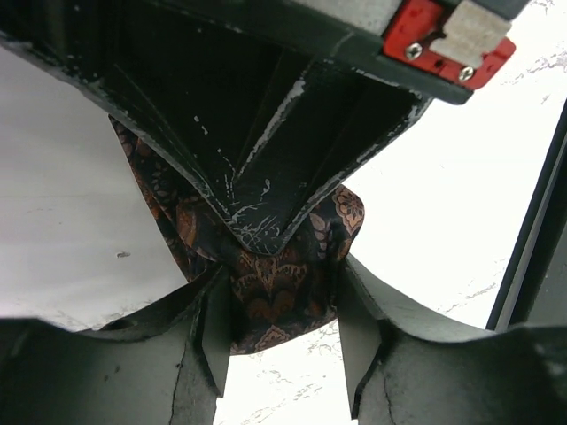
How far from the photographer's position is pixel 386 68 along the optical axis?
49 mm

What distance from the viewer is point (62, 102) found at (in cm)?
12.2

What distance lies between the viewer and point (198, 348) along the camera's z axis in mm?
85

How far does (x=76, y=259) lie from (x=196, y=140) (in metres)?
0.096

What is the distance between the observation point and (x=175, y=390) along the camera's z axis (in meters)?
0.068

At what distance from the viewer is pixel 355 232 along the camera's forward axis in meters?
0.132

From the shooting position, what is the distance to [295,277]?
0.410ft

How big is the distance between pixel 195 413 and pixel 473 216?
18.9 centimetres

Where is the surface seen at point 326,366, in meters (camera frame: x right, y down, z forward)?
(0.023, 0.094, 0.214)

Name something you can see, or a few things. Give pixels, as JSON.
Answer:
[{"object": "tie", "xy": [275, 293]}]

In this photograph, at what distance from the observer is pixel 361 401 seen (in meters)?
0.095

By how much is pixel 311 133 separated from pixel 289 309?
0.067 meters

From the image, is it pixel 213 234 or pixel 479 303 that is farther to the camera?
pixel 479 303

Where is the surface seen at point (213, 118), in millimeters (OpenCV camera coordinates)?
(-17, -22, 80)

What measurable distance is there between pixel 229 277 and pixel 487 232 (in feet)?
0.569

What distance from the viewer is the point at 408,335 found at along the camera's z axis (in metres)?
0.061

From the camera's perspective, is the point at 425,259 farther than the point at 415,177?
Yes

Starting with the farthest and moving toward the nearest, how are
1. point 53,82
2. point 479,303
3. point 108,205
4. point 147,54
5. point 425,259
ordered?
1. point 479,303
2. point 425,259
3. point 108,205
4. point 53,82
5. point 147,54
